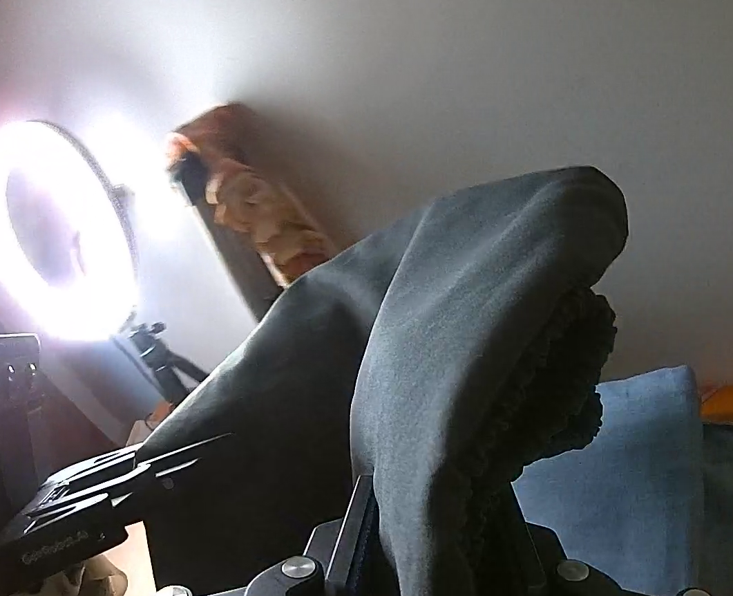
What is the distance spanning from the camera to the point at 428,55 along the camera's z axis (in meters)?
0.213

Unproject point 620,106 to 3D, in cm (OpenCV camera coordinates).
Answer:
(12.6, -10.9, 17.9)

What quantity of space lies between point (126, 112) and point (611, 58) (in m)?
0.394

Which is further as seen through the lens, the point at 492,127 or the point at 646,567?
the point at 492,127

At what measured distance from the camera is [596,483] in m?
0.194

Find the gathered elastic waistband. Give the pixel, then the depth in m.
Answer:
(556, 382), 0.086 m

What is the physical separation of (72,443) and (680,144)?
197.7cm

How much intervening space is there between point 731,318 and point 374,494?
0.862 ft

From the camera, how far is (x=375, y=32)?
21.6 cm

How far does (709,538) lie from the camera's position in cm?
14.0

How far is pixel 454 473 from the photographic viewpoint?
7.1cm

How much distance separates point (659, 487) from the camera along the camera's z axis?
162 millimetres

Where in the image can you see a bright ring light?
(59, 230)

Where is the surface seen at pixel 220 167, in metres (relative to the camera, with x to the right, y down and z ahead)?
(-0.107, -0.097, 0.286)

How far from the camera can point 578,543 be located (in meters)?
0.177

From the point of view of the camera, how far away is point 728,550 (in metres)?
0.128

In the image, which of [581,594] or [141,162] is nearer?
[581,594]

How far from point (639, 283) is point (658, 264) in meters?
0.020

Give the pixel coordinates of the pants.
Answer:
(445, 341)

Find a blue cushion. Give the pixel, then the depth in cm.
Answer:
(625,472), 18.4 cm
